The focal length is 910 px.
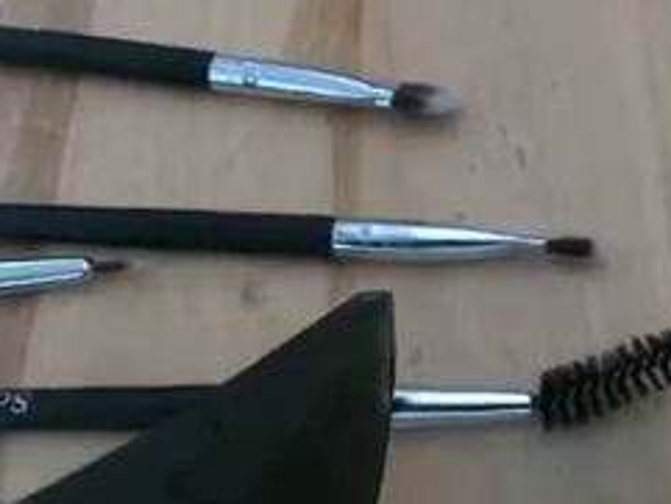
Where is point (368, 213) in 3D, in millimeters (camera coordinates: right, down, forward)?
(6, -6, 135)

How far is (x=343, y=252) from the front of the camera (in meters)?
0.13

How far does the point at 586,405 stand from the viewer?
0.384 feet

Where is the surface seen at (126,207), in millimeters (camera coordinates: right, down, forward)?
(-31, -7, 143)

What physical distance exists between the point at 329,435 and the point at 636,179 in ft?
0.23

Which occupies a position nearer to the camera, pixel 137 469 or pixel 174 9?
pixel 137 469

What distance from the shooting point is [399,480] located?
4.70 inches

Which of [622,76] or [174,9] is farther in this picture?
[174,9]

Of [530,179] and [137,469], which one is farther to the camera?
[530,179]

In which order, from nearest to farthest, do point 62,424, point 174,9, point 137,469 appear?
point 137,469
point 62,424
point 174,9

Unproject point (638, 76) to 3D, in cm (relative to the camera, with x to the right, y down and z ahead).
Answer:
(4.8, -2.8, 13.4)

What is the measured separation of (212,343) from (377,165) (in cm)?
3.5

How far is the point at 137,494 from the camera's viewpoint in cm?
6.2

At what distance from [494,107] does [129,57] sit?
6.0 centimetres

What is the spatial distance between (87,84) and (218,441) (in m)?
0.10

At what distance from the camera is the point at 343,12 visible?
0.493 ft

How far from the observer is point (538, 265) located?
0.13m

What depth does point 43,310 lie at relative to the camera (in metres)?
0.14

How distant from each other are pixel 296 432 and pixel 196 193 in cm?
7.7

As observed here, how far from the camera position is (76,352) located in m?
0.14

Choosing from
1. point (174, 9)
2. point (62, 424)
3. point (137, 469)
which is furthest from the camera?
point (174, 9)

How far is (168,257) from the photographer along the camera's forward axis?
13.9 centimetres
